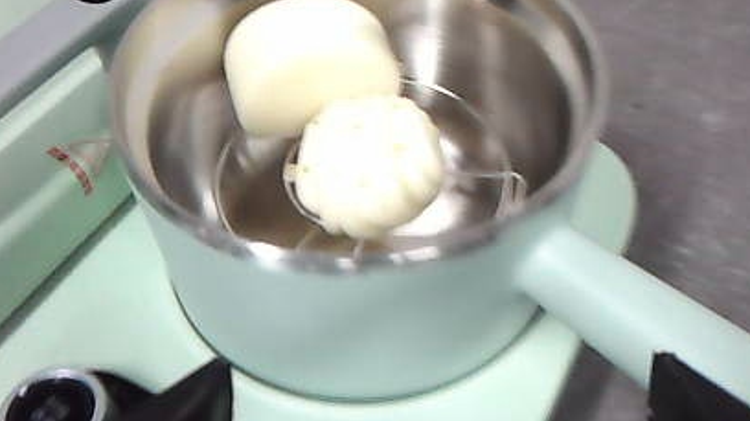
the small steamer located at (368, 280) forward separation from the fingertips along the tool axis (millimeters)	98
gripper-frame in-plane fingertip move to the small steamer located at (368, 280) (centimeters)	2.0 to the left and 3.4 down
